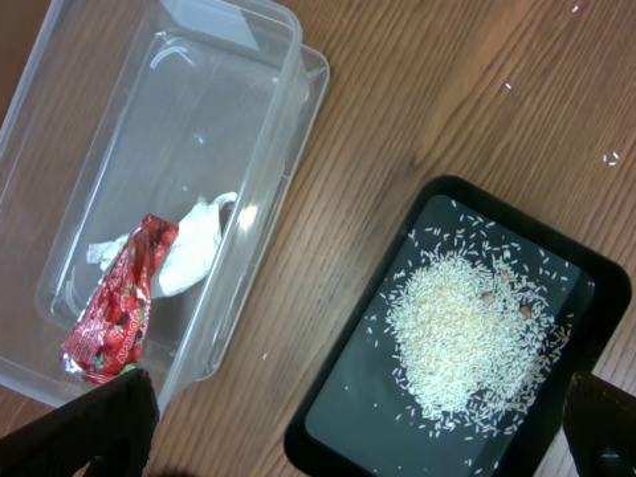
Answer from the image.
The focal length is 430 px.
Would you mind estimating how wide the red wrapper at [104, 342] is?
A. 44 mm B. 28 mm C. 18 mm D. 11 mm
A

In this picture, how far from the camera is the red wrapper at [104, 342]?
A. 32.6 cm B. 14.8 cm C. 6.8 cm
A

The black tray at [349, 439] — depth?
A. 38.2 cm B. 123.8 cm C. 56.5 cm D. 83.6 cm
A

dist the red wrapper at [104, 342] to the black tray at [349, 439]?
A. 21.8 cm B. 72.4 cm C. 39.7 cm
A

